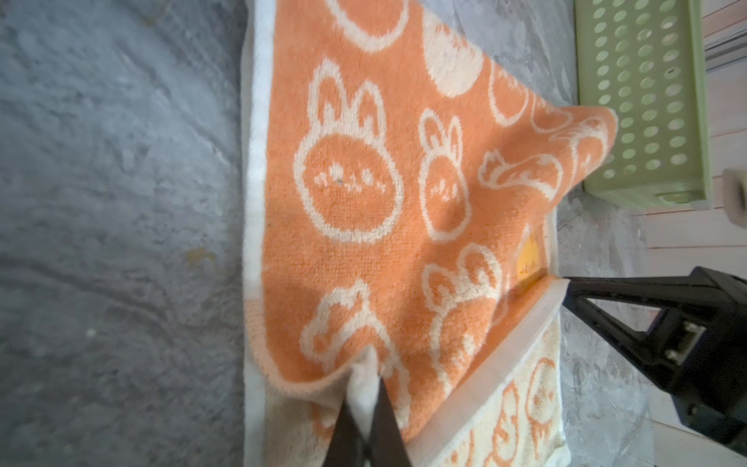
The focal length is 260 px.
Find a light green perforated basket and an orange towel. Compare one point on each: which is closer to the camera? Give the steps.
Light green perforated basket: at (639, 39), depth ~ 25.7 cm
Orange towel: at (413, 164), depth ~ 13.0 cm
Comparison: 13.0 < 25.7
Closer to the camera: orange towel
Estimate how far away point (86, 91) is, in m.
0.07
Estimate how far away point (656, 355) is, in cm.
17.4
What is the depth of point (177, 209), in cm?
7.9
